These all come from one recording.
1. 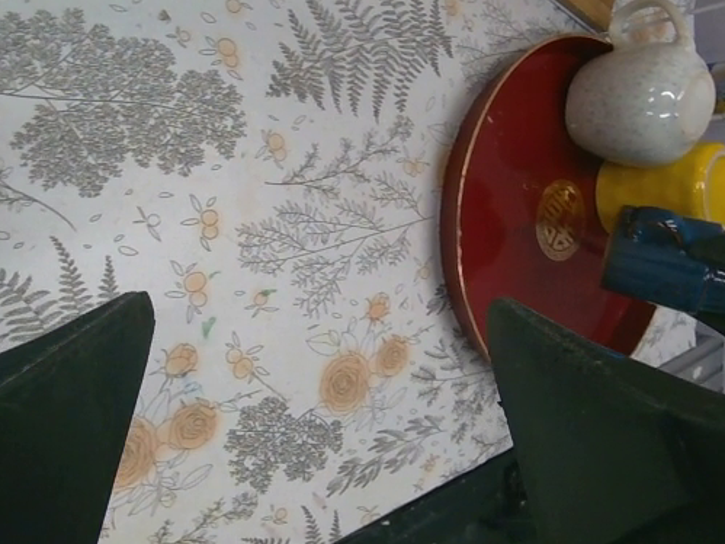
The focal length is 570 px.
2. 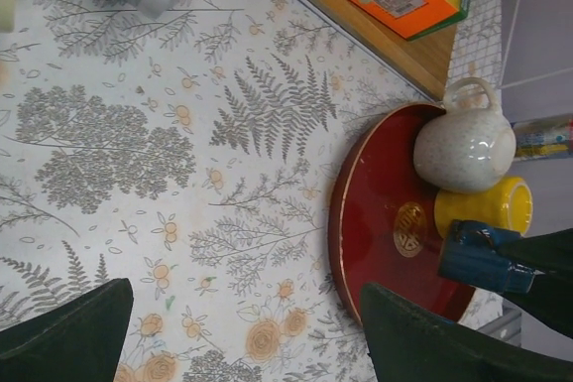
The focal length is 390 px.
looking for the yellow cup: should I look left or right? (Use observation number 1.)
Right.

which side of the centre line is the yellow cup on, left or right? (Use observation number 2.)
Right.

